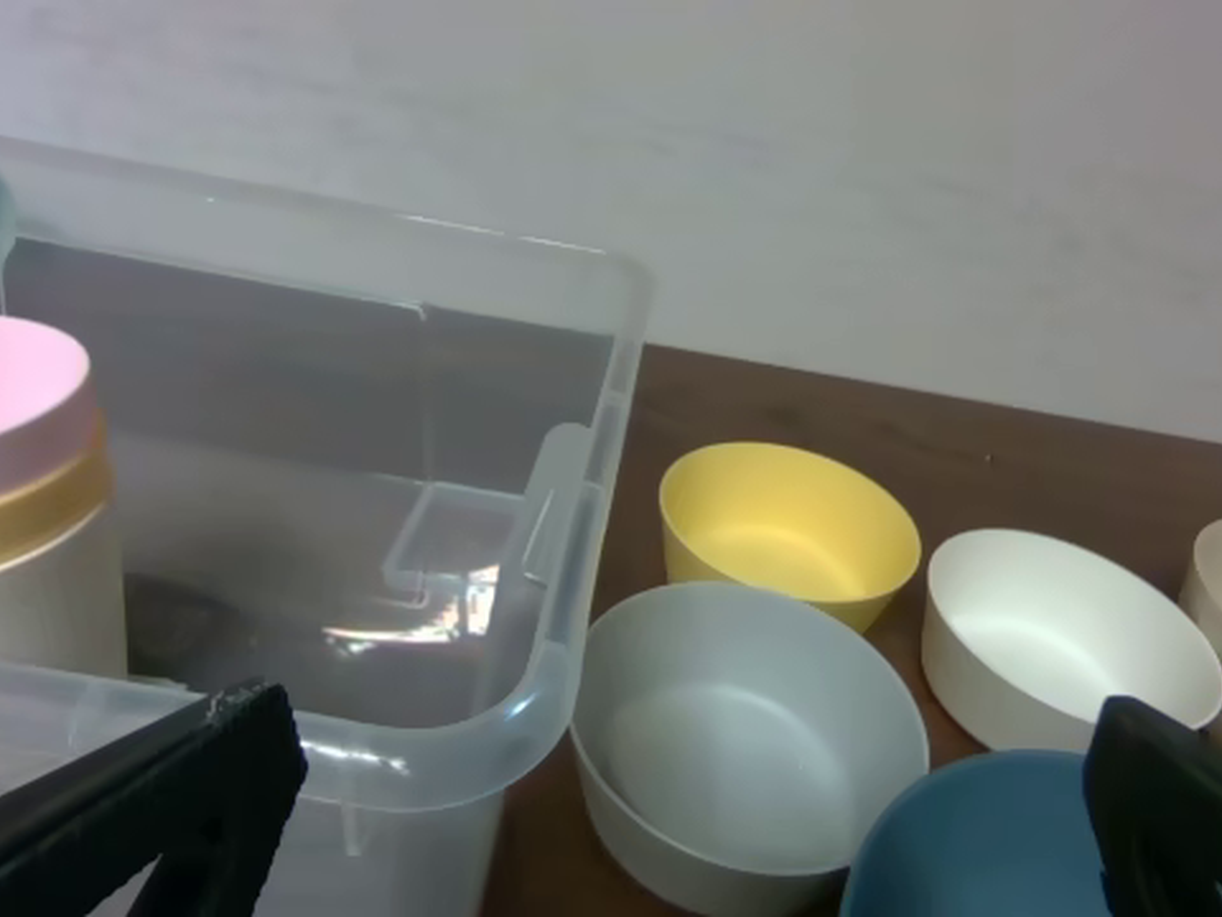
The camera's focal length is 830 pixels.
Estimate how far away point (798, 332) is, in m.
0.59
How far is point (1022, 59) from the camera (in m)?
0.51
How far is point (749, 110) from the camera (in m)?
0.52
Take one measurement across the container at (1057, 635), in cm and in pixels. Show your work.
Real size ≈ 11.6 cm
Opposite edges: (922, 640), (1205, 640)
Size in the image = 1205 - 922 = 283 px
